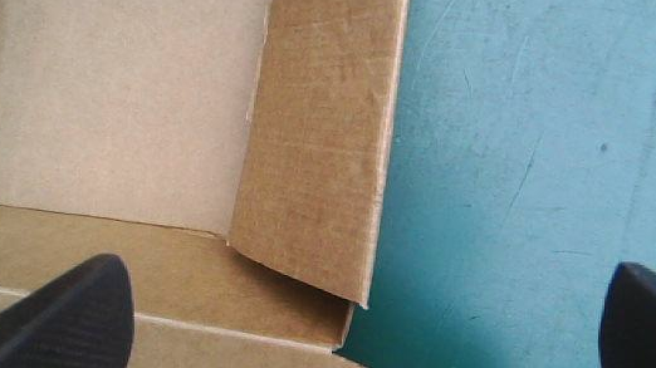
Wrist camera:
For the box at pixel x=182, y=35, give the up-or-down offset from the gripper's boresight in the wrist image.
up by 8 mm

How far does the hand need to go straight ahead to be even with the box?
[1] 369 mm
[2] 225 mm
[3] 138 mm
2

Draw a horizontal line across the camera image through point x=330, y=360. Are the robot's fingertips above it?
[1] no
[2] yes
2

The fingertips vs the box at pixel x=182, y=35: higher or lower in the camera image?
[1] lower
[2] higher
1

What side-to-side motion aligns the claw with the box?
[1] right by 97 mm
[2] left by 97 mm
2

